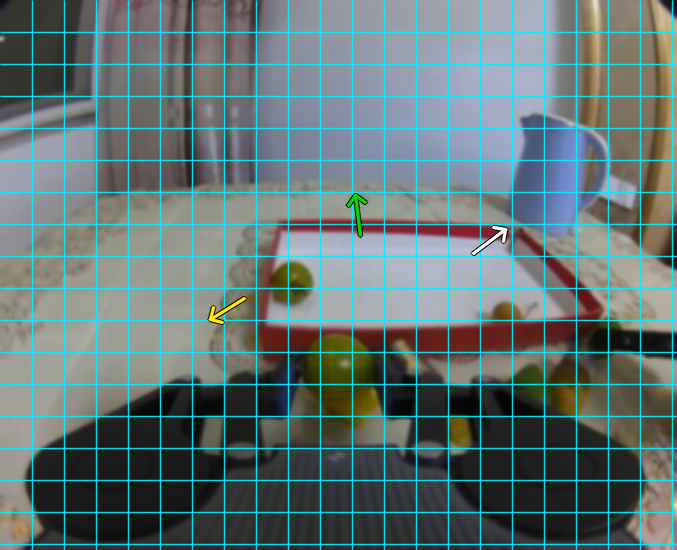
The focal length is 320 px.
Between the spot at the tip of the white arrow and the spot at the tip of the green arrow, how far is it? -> 10.7 in
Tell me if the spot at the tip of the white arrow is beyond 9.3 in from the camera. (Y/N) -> Y
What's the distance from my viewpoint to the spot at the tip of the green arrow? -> 21.7 in
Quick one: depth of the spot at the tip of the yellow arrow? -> 9.7 in
